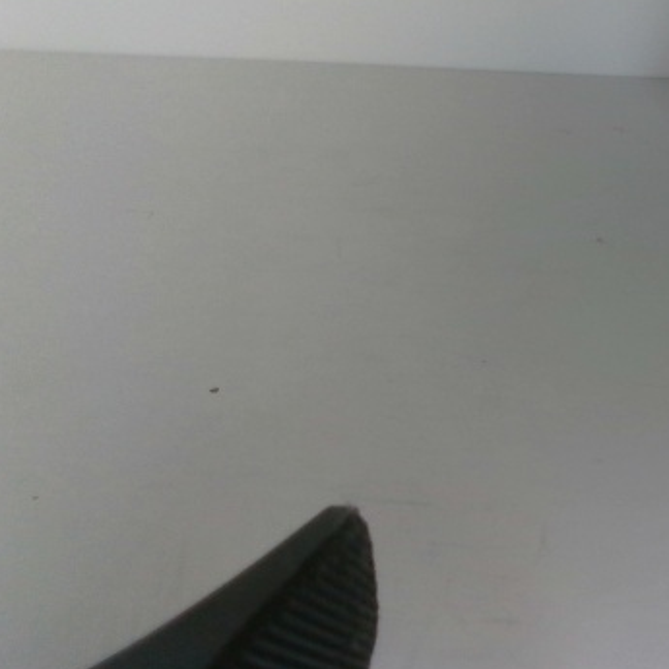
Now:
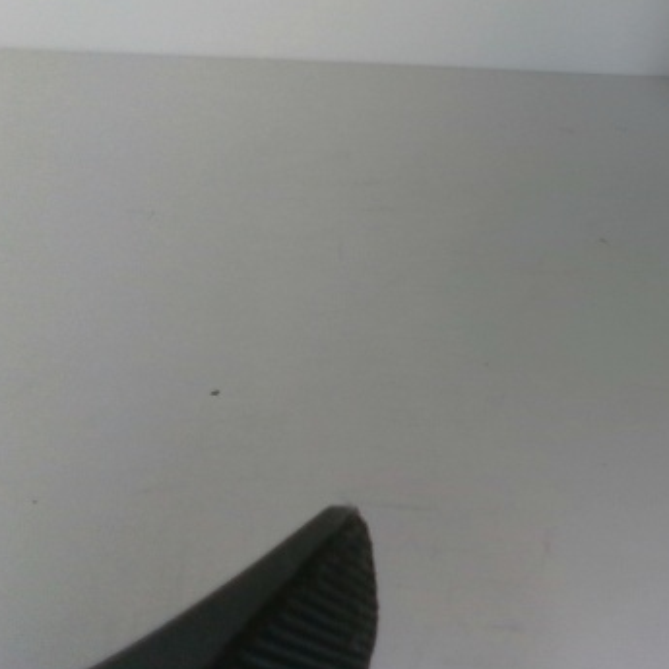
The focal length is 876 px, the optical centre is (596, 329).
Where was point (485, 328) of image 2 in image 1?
[482, 327]
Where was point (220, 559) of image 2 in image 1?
[219, 554]
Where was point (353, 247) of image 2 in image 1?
[351, 246]
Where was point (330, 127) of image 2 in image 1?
[328, 127]
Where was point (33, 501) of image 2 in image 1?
[33, 497]
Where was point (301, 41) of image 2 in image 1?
[299, 42]
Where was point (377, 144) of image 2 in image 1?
[374, 144]
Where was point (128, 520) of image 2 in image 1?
[128, 516]
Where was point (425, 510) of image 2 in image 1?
[423, 506]
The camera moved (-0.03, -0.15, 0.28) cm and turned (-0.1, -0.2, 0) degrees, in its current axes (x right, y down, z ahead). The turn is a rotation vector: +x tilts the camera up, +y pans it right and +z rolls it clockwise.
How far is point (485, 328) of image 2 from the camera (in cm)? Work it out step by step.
In image 1: (482, 327)
Lens distortion: small
Without the rotation = (482, 327) rotated by (0.1, 0.2, 0) degrees = (485, 325)
Shift in y = 325 - 328 = -3 px, too small to triangulate
Depth: about 38.2 cm
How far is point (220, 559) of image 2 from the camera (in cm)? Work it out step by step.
In image 1: (219, 554)
Lens distortion: small
Without the rotation = (219, 554) rotated by (0.1, 0.2, 0) degrees = (223, 552)
Shift in y = 552 - 559 = -7 px, too small to triangulate
Depth: about 28.2 cm
